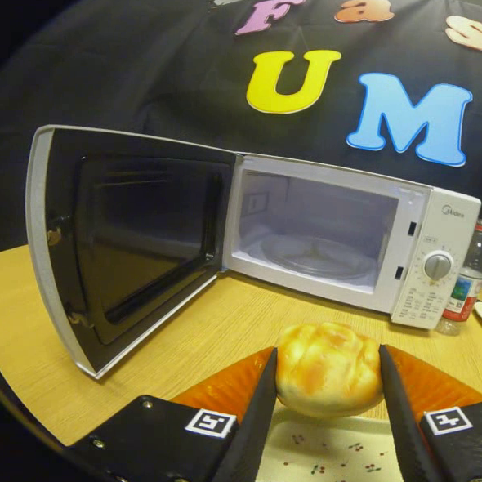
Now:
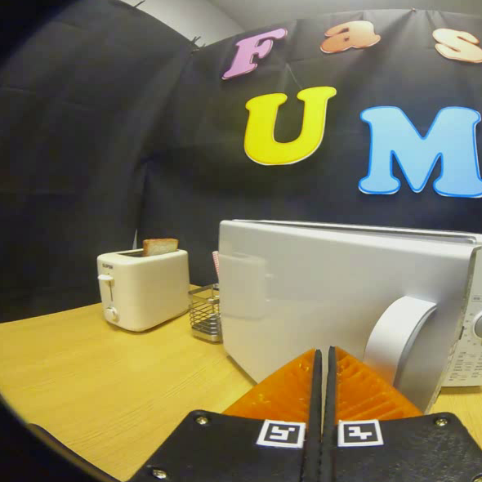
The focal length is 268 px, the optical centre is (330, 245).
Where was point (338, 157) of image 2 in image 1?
[332, 112]
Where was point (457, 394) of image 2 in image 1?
[406, 333]
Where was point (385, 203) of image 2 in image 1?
[368, 157]
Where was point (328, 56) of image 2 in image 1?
[339, 25]
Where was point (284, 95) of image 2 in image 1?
[291, 54]
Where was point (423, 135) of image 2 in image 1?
[414, 104]
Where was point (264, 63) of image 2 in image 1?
[277, 24]
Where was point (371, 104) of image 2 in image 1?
[371, 70]
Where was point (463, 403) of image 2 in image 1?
[410, 343]
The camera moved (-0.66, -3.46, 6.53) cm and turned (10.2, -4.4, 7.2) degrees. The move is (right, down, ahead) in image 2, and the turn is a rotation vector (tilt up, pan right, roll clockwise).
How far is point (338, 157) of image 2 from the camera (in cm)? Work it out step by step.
Same point in image 1: (332, 112)
Lens distortion: too large to triangulate
Estimated depth ≈ 69.8 cm
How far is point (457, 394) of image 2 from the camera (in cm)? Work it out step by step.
Same point in image 1: (406, 333)
Lens distortion: too large to triangulate
Estimated depth ≈ 28.6 cm
